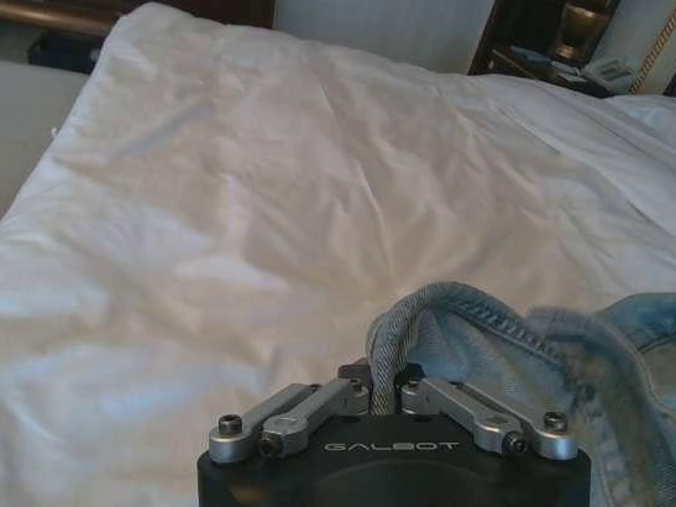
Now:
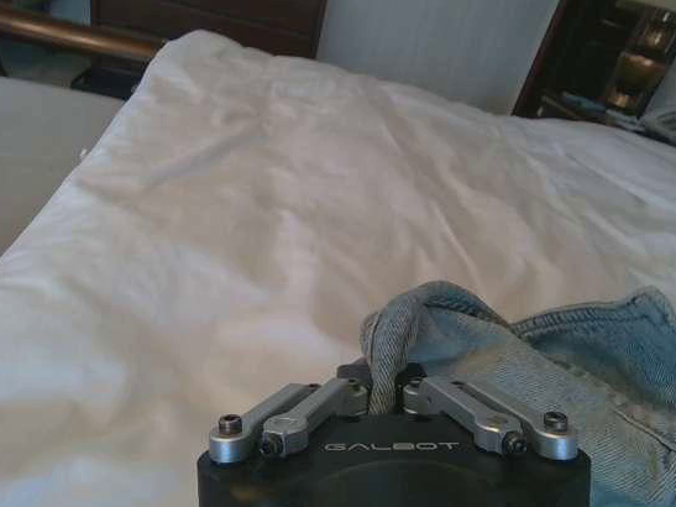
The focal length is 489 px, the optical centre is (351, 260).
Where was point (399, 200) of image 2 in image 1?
[327, 161]
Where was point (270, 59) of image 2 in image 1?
[220, 31]
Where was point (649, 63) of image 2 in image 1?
[591, 15]
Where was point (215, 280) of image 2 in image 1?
[170, 231]
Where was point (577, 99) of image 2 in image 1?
[525, 52]
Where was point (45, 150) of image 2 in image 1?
[16, 127]
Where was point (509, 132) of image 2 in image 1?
[447, 91]
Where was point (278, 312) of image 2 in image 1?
[219, 252]
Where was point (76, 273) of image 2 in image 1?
[62, 230]
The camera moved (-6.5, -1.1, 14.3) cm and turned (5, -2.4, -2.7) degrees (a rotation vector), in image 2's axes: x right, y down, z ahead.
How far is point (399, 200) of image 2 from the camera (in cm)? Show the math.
Same point in image 1: (327, 161)
Lens distortion: small
With the camera's turn undone = (327, 161) rotated by (-5, 2.4, 2.7) degrees = (351, 204)
Parallax in x = 351 − 399 = -48 px
Pixels from centre = 351 − 351 = 0 px
Depth = (focal length × move right − pixels from centre × move ahead) ÷ parallax = (489 × (-6.5) − 0 × 14.3) ÷ (-48) = (-3178.5 − 0) ÷ (-48) = -3178.5 ÷ (-48) = 66.2 cm
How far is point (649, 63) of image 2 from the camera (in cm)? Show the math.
Same point in image 1: (591, 15)
Lens distortion: small
With the camera's turn undone = (591, 15) rotated by (-5, 2.4, 2.7) degrees = (617, 73)
Parallax in x = 617 − 649 = -32 px
Pixels from centre = 617 − 351 = 266 px
Depth = (focal length × move right − pixels from centre × move ahead) ÷ parallax = (489 × (-6.5) − 266 × 14.3) ÷ (-32) = (-3178.5 − 3803.8) ÷ (-32) = -6982.3 ÷ (-32) = 218.2 cm
